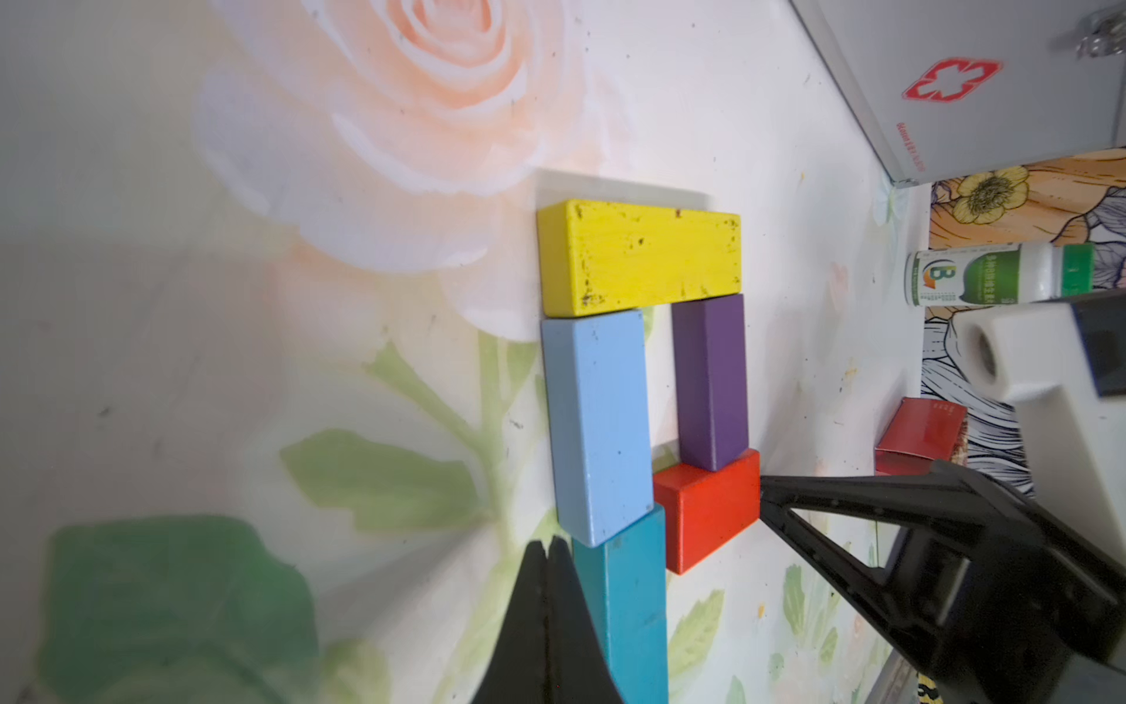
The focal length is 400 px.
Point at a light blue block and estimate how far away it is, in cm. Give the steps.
Location: (592, 348)
Opposite edges: (591, 317), (609, 537)
Size in the image = √((609 - 591)² + (537 - 317)²) = 221 px
Actual size ≈ 6.2 cm
Distance from the camera = focal length · actual size / size in the image = 400 · 6.2 / 221 = 11.2 cm
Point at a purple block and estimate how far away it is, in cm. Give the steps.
Location: (709, 343)
Opposite edges: (707, 299), (716, 470)
Size in the image = √((716 - 707)² + (470 - 299)²) = 171 px
Actual size ≈ 6.3 cm
Distance from the camera = focal length · actual size / size in the image = 400 · 6.3 / 171 = 14.7 cm
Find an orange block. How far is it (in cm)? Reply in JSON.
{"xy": [709, 502], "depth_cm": 15.0}
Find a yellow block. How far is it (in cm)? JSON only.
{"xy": [623, 257], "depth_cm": 11.6}
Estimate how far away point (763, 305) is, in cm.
20.1
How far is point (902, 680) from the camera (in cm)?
45.1
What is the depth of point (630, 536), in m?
0.124
